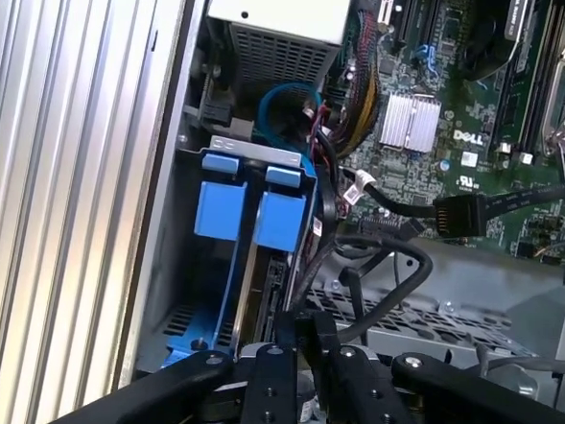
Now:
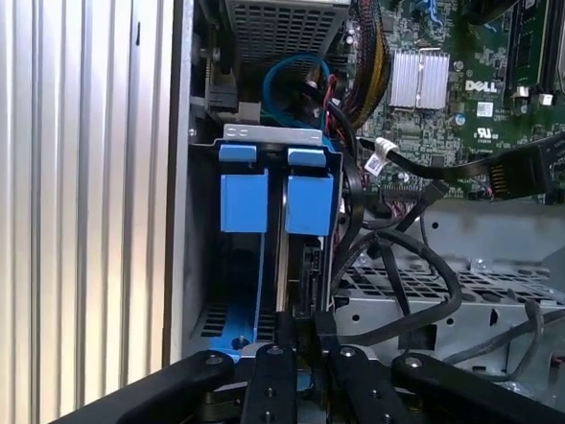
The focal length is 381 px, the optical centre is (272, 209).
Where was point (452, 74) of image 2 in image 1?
[442, 122]
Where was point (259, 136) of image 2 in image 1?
[243, 151]
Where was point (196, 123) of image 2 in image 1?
[189, 131]
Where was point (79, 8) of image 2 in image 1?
[103, 9]
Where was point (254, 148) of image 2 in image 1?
[237, 161]
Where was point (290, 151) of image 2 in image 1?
[269, 168]
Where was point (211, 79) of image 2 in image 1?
[208, 92]
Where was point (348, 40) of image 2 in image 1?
[348, 76]
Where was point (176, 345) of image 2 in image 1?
[133, 336]
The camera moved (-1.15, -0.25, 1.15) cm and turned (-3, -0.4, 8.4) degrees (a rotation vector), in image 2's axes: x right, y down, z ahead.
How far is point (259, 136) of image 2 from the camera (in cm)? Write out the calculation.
Match in image 1: (243, 151)
Lens distortion: small
Without the rotation = (243, 151) rotated by (3, 0.4, -8.4) degrees = (236, 135)
Parallax in x = 236 - 259 = -23 px
Pixels from centre = 236 - 272 = -36 px
Depth = (focal length · move right - pixels from centre · move ahead) / parallax = (381 · (-1.15) - (-36) · 1.15) / (-23) = (-438.15 - (-41.4)) / (-23) = -396.75 / (-23) = 17.2 cm
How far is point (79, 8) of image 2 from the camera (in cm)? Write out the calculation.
Match in image 1: (103, 9)
Lens distortion: small
Without the rotation = (103, 9) rotated by (3, 0.4, -8.4) degrees = (72, 11)
Parallax in x = 72 - 79 = -7 px, too small to triangulate
Depth by eye ≈ 30.7 cm
